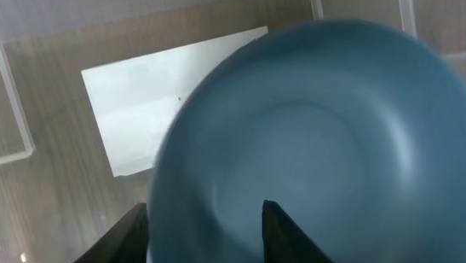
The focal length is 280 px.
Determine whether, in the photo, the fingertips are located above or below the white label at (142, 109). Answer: Below
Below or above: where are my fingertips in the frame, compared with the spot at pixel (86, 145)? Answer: Below
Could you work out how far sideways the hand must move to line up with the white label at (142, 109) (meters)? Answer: 0.037 meters to the left
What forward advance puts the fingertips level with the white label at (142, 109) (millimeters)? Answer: Around 95 millimeters
